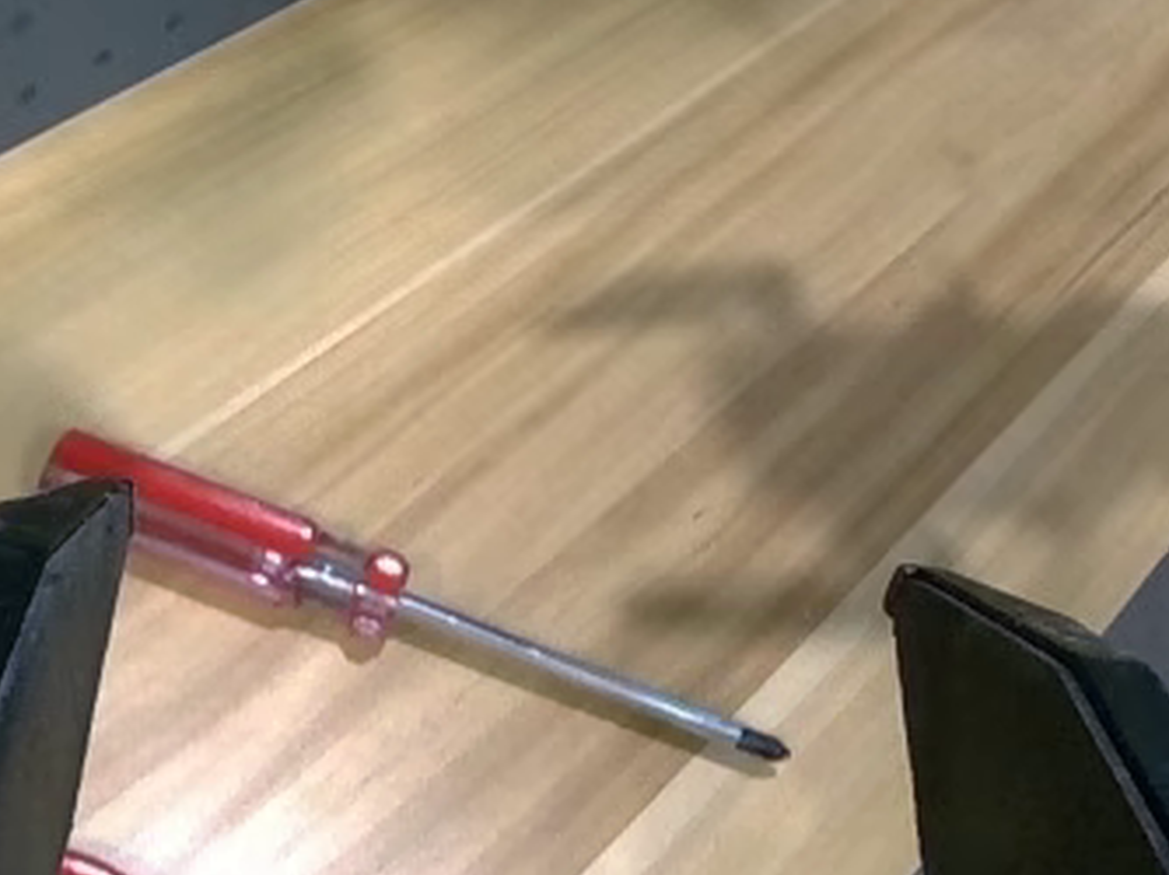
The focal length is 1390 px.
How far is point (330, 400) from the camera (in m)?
0.35
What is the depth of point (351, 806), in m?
0.30
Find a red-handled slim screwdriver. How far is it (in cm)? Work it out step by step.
Pixel: (274, 551)
Opposite edges: (47, 466), (787, 756)
Size in pixels = √((787 − 47)² + (756 − 466)²) = 795 px
Actual size ≈ 17.8 cm
Depth = focal length × actual size ÷ size in pixels = 1390 × 17.8 ÷ 795 = 31.1 cm
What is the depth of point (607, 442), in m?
0.35
